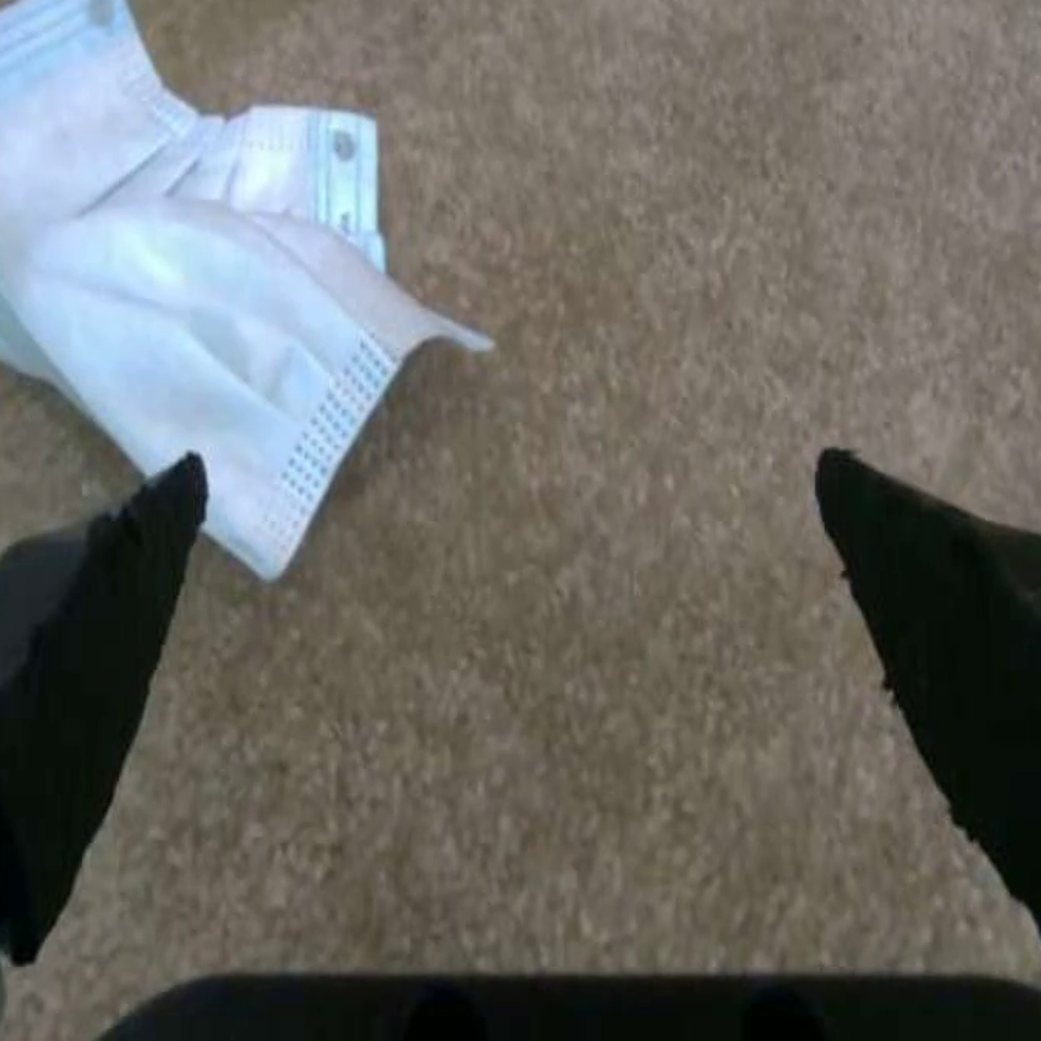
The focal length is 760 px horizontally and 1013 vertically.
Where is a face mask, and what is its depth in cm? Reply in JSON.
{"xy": [167, 262], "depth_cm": 15.6}
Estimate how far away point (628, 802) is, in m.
0.15
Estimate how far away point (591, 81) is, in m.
0.25
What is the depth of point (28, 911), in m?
0.08
